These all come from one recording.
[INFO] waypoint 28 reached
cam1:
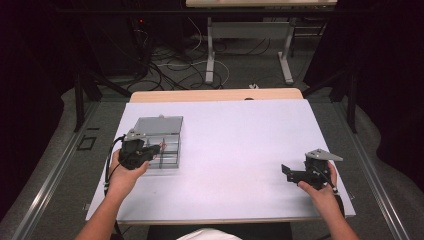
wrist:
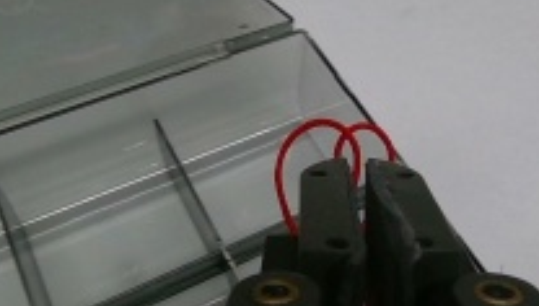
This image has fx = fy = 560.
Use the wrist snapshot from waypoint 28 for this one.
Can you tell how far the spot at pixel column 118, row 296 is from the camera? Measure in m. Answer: 0.187 metres from the camera.
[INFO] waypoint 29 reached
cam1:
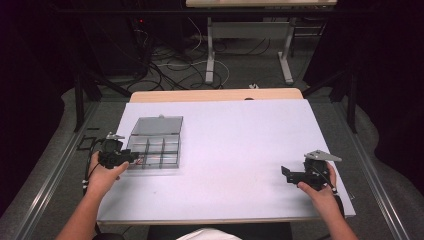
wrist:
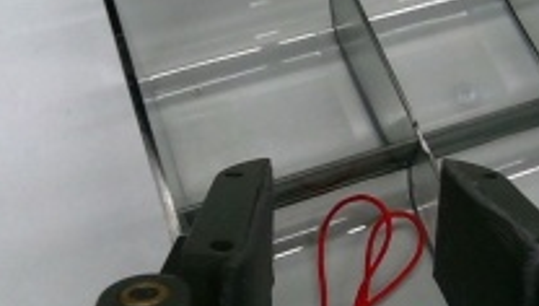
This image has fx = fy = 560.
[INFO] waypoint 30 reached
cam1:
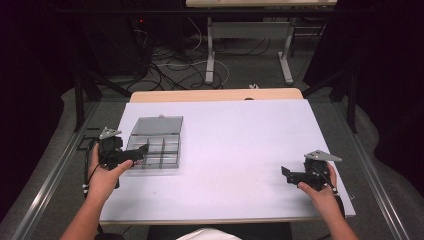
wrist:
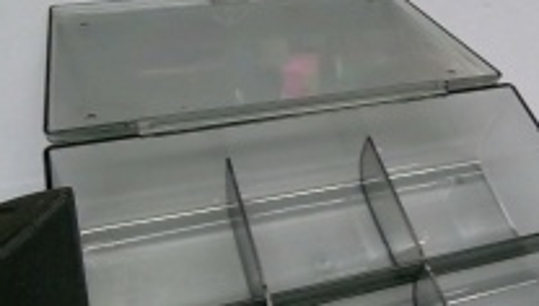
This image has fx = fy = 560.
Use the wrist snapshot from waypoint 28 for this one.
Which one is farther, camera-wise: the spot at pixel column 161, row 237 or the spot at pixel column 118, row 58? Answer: That would be the spot at pixel column 118, row 58.
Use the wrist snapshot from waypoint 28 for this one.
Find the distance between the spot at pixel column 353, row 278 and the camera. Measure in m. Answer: Somewhere near 0.080 metres.
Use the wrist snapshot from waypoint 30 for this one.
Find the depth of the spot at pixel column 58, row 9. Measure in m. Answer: It's roughly 0.300 metres from the lens.
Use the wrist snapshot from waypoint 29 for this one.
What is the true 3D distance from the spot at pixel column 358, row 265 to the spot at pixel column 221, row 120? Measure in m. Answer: 0.058 metres or so.
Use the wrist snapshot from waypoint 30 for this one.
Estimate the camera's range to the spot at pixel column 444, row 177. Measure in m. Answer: That's 0.250 metres.
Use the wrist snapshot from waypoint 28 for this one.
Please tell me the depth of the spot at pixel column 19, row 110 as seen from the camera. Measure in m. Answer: Roughly 0.189 metres.
